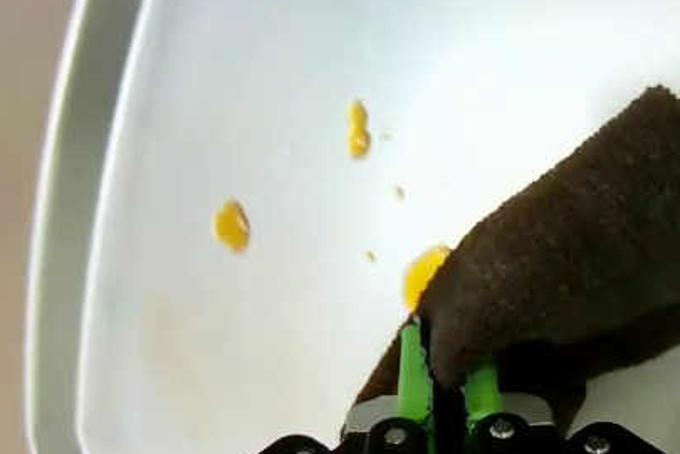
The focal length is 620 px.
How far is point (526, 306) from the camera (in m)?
0.120
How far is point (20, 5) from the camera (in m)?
0.278
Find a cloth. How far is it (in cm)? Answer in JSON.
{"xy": [610, 253], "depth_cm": 11.9}
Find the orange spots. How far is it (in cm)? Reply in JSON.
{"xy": [232, 222], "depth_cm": 23.0}
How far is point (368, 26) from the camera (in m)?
0.208
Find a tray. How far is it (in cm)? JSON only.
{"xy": [96, 100], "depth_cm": 23.8}
